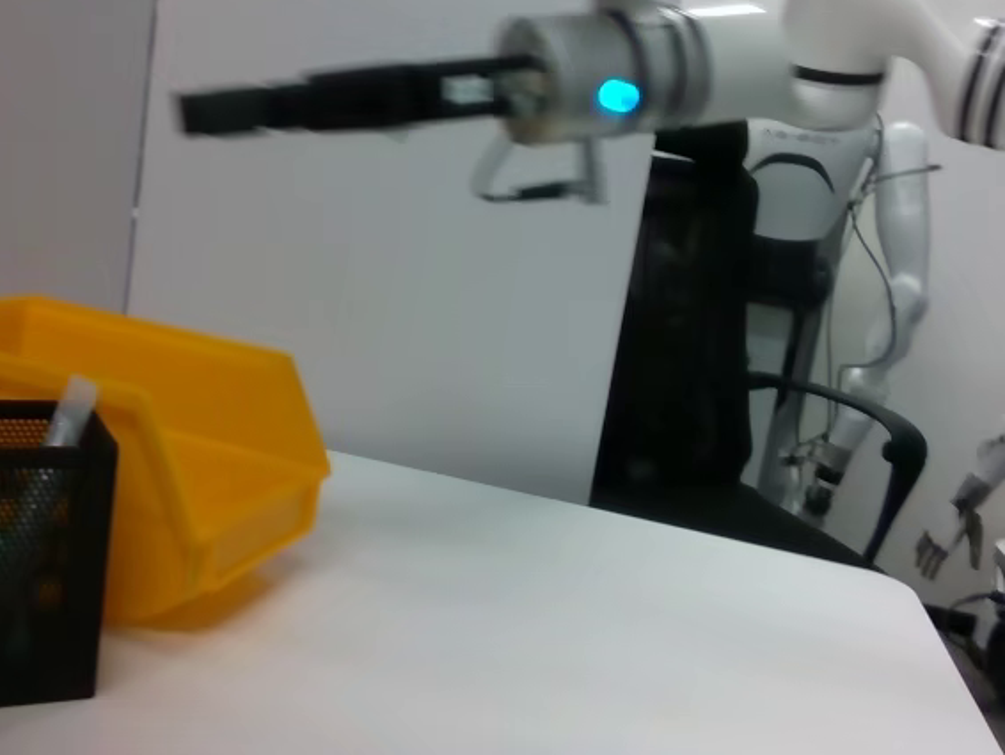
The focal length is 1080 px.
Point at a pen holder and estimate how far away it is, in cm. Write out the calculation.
Pixel: (7, 551)
Endpoints: (0, 706), (20, 401)
Size in the image = √((20 - 0)² + (706 - 401)²) = 306 px
Physical size ≈ 12.8 cm
Distance from the camera = focal length · physical size / size in the image = 1080 · 12.8 / 306 = 45.2 cm
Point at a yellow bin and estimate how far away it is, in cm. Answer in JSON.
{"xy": [221, 466], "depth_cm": 61.9}
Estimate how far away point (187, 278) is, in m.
0.887
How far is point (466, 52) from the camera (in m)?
0.832
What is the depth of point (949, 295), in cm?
255.9
